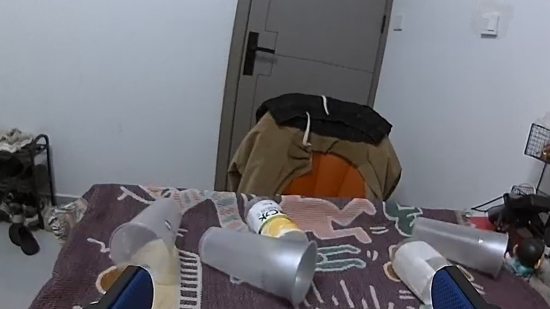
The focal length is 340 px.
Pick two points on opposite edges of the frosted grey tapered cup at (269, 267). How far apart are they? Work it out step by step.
Real size ≈ 15.8 cm
Edges: (200, 255), (312, 276)
Size in the image = √((312 − 200)² + (276 − 255)²) = 114 px
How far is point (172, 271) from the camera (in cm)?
42.9
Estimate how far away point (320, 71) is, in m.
1.830
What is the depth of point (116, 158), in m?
1.709
